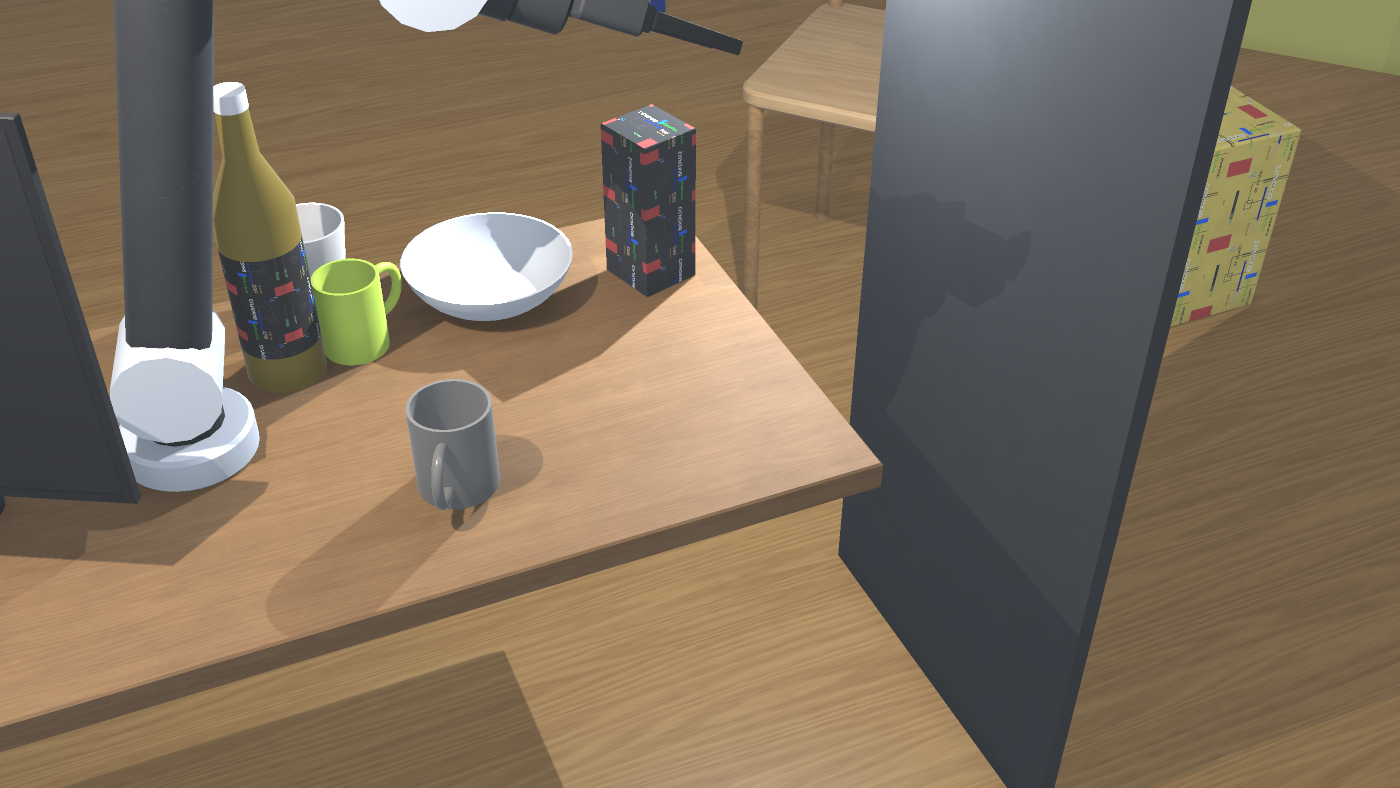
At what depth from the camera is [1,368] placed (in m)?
1.072

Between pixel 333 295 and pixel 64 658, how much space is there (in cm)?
41.8

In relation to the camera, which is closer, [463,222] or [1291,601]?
[463,222]

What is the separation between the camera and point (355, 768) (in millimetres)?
1882

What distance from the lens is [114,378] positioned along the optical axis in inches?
47.67

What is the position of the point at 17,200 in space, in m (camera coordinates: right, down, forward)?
(-0.464, -0.131, 0.978)

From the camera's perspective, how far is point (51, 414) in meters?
1.096

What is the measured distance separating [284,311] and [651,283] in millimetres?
381

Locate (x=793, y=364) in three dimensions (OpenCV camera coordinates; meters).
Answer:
(0.093, -0.029, 1.432)

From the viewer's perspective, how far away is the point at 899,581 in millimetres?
2013

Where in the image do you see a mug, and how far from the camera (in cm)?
(355, 312), 139.2 cm

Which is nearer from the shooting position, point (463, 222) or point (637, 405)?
point (637, 405)

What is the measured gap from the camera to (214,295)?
9.001 ft

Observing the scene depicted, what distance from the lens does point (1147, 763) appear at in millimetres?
1893

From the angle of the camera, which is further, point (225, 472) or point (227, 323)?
point (227, 323)

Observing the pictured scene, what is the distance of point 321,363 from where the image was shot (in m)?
1.409

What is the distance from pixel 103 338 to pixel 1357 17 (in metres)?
3.094

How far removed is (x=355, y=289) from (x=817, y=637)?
36.36 inches
